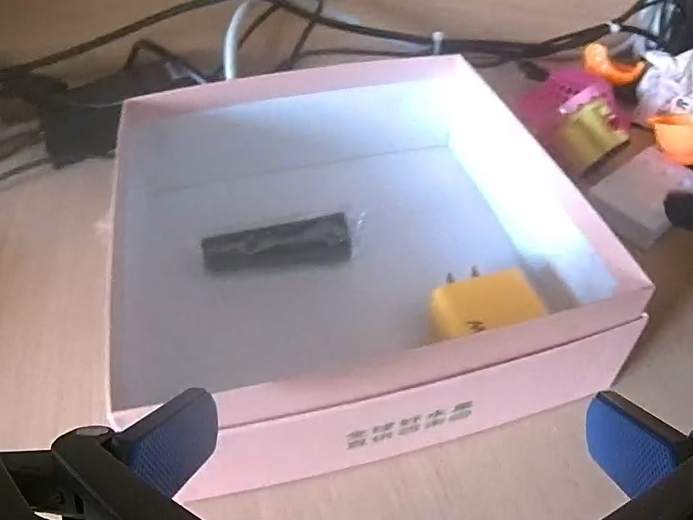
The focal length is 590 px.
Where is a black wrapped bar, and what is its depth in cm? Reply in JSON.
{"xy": [276, 246], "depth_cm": 28.6}
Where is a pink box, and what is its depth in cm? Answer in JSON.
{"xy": [398, 426], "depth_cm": 20.7}
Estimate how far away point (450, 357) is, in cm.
19.1
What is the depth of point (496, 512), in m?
0.212
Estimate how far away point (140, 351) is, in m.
0.252
